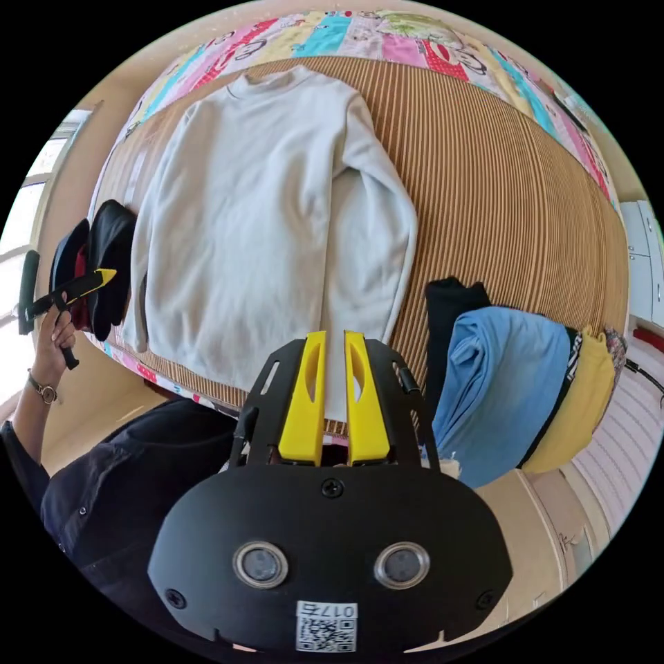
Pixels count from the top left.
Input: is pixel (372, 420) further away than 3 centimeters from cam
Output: yes
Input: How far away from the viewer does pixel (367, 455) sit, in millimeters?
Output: Its depth is about 59 millimeters.
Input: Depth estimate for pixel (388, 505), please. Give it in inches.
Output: 1.5 inches from the camera.
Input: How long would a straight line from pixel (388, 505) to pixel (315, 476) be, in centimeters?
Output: ~2.2 centimeters
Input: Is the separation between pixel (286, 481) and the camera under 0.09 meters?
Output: yes
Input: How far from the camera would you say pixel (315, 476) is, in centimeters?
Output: 4.7 centimeters.
